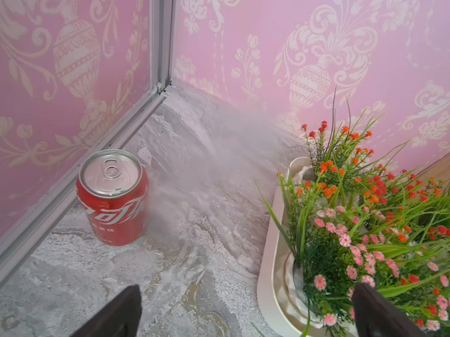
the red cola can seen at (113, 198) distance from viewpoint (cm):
20
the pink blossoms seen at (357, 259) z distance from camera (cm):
20
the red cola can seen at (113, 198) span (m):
0.11
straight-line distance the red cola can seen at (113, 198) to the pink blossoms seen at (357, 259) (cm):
23
